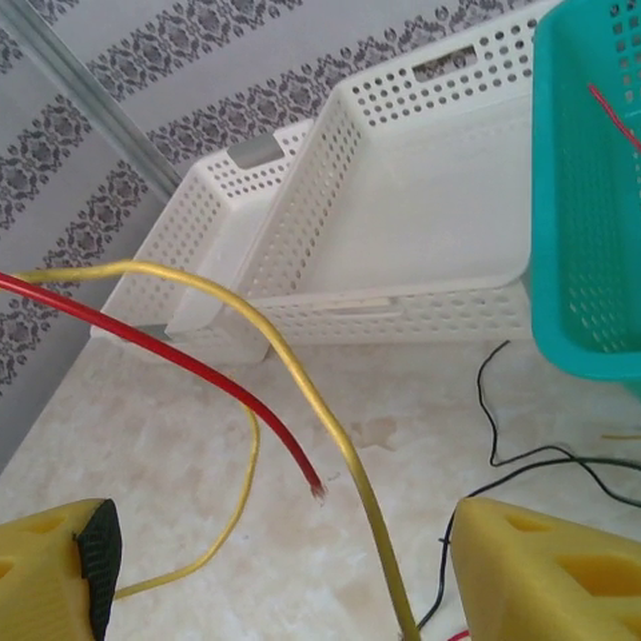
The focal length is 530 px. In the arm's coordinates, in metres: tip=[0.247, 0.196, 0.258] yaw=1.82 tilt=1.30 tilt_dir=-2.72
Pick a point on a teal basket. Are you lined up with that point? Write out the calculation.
Teal basket: pixel (616, 267)
Going straight down, the gripper lands: below the image
Gap right in the image: about 0.120 m
Gap up in the image: about 0.234 m
Image right, in the arm's axes = (cos(yaw), sin(yaw)) = (cos(1.82), sin(1.82)) = (-0.247, 0.969)
Image up, in the arm's axes = (-sin(yaw), cos(yaw)) = (-0.969, -0.247)
Move = gap right * image right + gap up * image up = 0.120 * (-0.247, 0.969) + 0.234 * (-0.969, -0.247) = (-0.256, 0.058) m
Goal = tip + move = (0.247, 0.196) + (-0.256, 0.058) = (-0.009, 0.254) m
Distance to move = sqrt((-0.256)^2 + 0.058^2) = 0.262 m
Lined up (within 0.02 m)? 0.262 >= 0.02, so no
